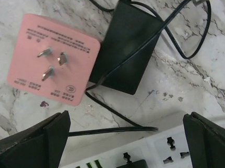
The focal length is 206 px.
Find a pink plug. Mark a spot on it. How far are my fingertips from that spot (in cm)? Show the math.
Where the fingertips would meet: pixel (127, 117), depth ≈ 14.9 cm
Pink plug: pixel (52, 60), depth ≈ 16.0 cm
Forward = object depth − fingertip depth = 16.0 − 14.9 = 1.1 cm
Right of the fingertips ≈ -5.9 cm
Down from the fingertips ≈ -4.3 cm
Straight-line distance = √(forward² + right² + down²) = √(1.1² + (-5.9)² + (-4.3)²) = 7.4 cm
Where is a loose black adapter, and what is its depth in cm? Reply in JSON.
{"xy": [126, 52], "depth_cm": 17.6}
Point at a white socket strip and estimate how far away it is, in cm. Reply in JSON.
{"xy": [170, 146], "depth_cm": 22.2}
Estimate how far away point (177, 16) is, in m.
0.214
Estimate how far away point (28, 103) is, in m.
0.231
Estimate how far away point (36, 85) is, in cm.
16.4
